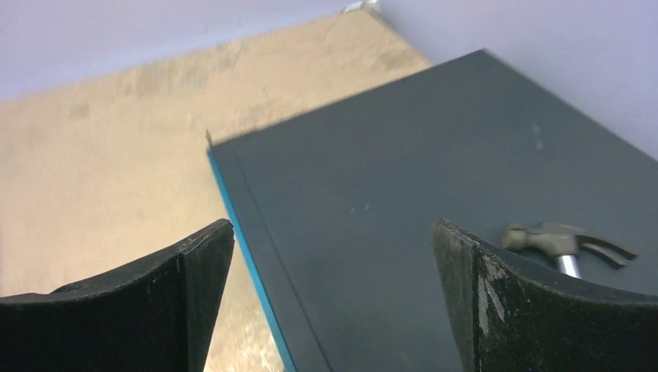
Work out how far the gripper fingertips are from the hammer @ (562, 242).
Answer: The gap is 0.14 metres.
